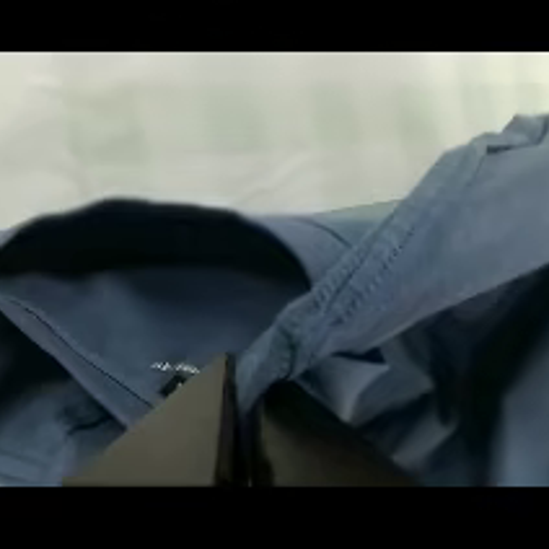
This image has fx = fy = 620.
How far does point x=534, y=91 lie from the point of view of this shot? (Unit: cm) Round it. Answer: 51 cm
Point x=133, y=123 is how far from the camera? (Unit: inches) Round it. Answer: 12 in
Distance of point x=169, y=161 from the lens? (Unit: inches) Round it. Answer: 12 in
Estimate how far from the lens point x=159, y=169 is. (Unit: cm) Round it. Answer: 31 cm
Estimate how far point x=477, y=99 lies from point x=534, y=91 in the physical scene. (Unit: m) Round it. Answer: 0.08 m
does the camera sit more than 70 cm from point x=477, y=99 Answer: no
